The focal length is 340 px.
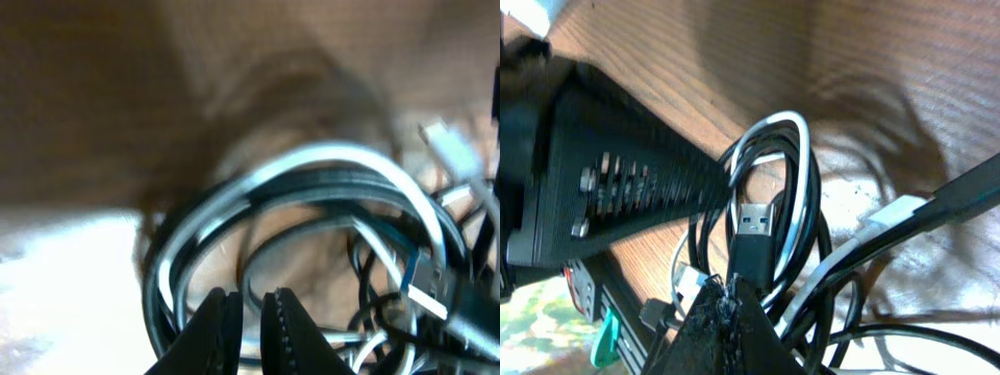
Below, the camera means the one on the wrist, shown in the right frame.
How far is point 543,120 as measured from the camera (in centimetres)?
9.0

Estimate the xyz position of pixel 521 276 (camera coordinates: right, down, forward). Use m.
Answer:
(-0.252, 0.098, 0.348)

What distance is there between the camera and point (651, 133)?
12.6 cm

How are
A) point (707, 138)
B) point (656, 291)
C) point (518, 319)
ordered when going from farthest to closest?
point (518, 319) > point (656, 291) > point (707, 138)

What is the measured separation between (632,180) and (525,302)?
1414mm

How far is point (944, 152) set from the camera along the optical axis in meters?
0.12

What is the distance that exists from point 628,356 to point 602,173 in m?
0.28

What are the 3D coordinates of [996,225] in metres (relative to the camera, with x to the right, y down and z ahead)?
(0.080, 0.012, 0.118)

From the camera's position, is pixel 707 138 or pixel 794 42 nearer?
pixel 794 42

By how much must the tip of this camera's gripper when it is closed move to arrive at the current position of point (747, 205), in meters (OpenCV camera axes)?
(0.008, -0.028, 0.028)

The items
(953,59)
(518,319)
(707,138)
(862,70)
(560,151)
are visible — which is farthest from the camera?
(518,319)

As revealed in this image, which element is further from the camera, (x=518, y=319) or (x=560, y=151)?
(x=518, y=319)

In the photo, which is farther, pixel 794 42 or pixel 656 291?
pixel 656 291

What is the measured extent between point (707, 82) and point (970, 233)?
0.500 ft

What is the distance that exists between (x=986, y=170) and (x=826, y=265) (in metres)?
0.05

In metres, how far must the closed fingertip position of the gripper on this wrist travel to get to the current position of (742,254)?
0.02

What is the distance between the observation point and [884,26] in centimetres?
13.1

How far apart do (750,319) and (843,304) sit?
10.7 centimetres

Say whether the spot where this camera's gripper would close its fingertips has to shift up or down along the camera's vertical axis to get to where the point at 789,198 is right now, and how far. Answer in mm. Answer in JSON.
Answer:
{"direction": "up", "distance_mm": 31}

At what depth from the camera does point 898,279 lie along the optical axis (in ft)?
0.47

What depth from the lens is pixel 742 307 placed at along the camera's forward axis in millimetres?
76

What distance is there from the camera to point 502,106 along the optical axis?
85 mm

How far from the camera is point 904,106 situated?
0.13 m

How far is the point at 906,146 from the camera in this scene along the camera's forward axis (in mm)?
133

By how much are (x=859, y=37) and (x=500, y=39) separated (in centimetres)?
13.1

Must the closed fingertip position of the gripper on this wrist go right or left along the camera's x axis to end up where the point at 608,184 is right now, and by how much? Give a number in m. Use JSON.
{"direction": "left", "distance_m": 0.039}

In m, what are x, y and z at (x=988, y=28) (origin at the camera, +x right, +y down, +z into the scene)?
(0.073, -0.049, 0.111)
